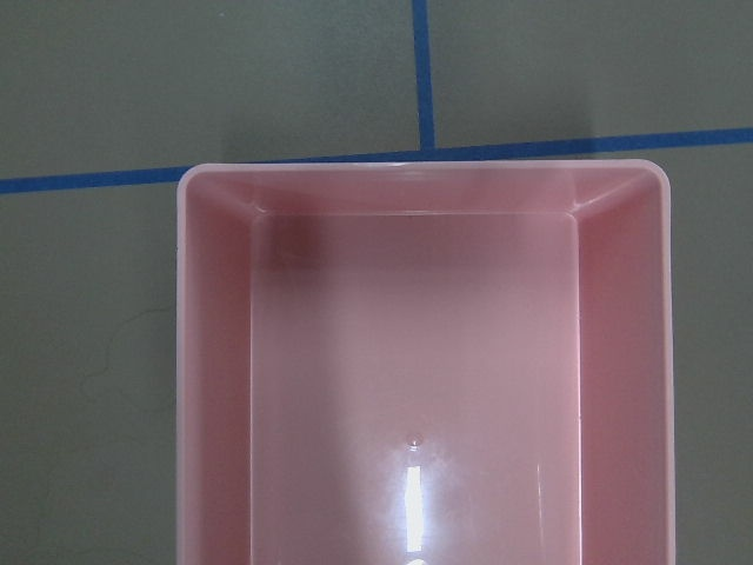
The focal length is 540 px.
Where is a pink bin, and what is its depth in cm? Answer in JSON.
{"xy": [419, 389], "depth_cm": 37.2}
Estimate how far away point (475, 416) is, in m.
0.37
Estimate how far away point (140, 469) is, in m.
0.38
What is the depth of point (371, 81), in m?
0.38
